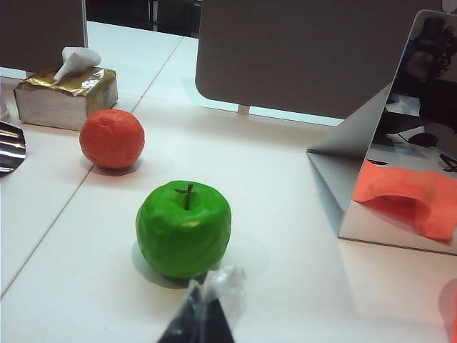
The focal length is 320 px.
The camera sees the apple at a depth of 24 cm.
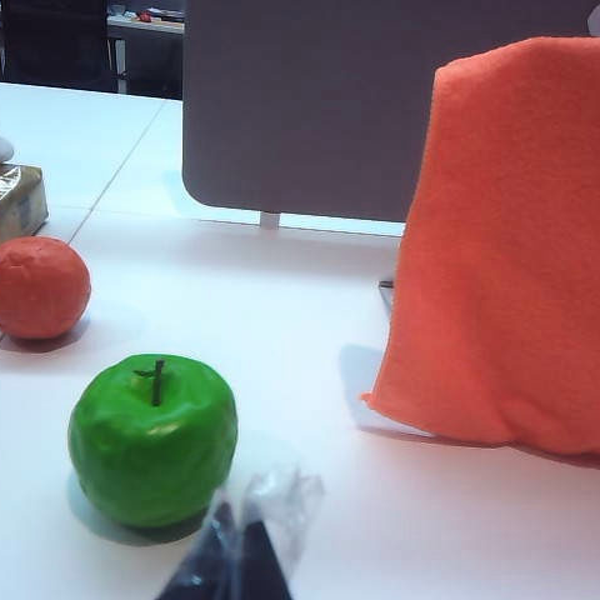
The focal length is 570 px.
The camera sees the cloth at a depth of 31 cm.
